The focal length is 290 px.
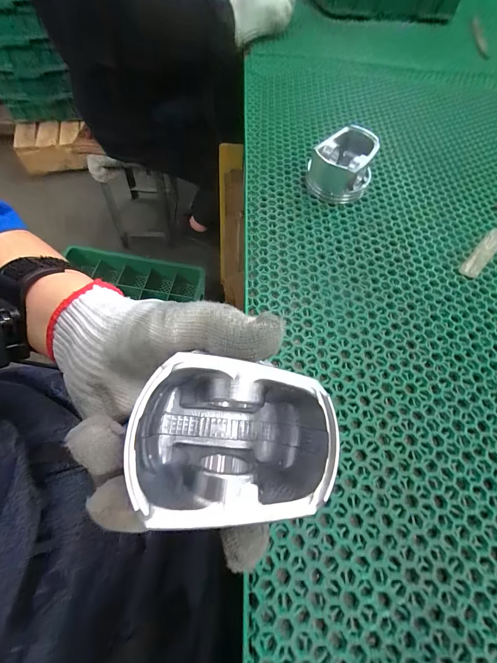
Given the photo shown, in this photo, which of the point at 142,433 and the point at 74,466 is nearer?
the point at 142,433

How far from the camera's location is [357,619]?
173 millimetres

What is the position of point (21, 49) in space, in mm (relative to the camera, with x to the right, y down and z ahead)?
(-773, -959, 972)

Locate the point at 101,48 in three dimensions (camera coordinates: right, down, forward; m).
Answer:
(-0.265, -0.510, 0.515)

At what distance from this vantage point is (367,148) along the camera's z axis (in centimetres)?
32.6

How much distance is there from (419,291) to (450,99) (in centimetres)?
49.3

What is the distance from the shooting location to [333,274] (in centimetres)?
29.6

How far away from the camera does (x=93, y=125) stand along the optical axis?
690mm

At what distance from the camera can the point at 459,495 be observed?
0.678ft

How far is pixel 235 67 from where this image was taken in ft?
1.886

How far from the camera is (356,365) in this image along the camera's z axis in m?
0.251

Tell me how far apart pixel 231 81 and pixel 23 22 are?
0.863m

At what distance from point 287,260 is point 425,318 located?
14.6 cm

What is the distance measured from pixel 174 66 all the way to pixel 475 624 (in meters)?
0.855

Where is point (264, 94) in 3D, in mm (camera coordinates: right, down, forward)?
(24, -367, 441)

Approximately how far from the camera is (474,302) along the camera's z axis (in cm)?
28.5

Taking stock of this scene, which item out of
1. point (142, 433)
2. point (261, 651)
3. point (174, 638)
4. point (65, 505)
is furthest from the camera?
point (174, 638)

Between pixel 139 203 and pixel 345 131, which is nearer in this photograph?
pixel 345 131

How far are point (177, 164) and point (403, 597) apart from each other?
90.3 centimetres

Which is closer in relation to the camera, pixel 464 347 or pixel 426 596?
pixel 426 596

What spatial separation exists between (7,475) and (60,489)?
8.0 centimetres

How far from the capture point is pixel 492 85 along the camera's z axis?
0.529m

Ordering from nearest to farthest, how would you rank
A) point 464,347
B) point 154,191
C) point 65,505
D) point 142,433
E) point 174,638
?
point 142,433 → point 65,505 → point 464,347 → point 174,638 → point 154,191
